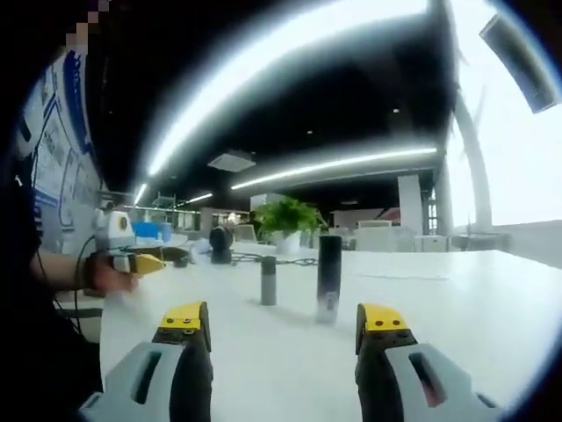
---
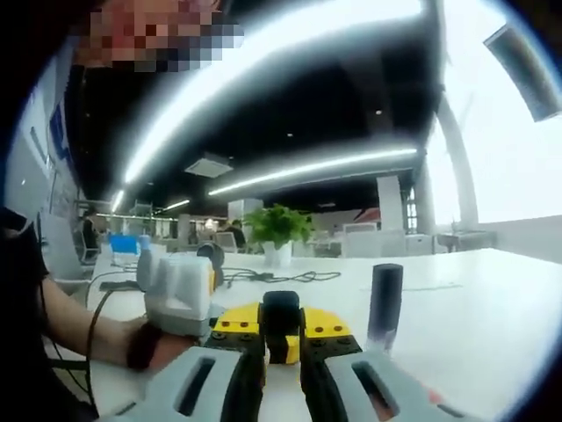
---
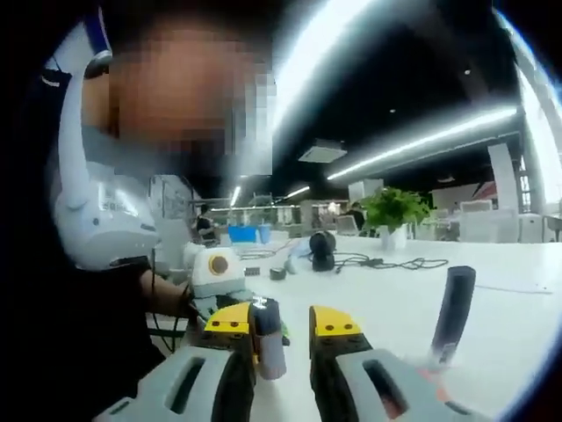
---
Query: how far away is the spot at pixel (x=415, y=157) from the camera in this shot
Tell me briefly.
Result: Looks like 11.8 ft.
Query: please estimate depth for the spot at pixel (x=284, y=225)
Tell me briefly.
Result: Close to 18.7 ft.
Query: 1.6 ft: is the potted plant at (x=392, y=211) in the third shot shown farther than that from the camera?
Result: yes
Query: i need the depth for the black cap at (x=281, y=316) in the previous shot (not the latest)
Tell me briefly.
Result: Approximately 0.3 ft.
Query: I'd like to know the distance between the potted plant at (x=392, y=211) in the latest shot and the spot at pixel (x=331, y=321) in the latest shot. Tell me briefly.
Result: About 2.7 ft, straight-line.
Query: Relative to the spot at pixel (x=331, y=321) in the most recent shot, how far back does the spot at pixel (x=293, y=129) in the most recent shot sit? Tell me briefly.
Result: The spot at pixel (x=293, y=129) in the most recent shot sits 10.5 ft further back.
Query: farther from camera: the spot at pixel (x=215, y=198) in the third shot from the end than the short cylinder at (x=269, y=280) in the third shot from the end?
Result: yes
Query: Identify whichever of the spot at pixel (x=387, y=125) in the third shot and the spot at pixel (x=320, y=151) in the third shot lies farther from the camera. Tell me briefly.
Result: The spot at pixel (x=320, y=151) in the third shot lies farther out.
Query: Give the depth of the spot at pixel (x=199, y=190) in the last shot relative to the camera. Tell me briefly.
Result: Close to 16.6 ft.
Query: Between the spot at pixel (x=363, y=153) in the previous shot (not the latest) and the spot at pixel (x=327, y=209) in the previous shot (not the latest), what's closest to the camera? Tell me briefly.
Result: The spot at pixel (x=363, y=153) in the previous shot (not the latest) is closer.
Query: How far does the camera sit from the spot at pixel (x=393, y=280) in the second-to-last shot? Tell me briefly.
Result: Roughly 0.5 ft.
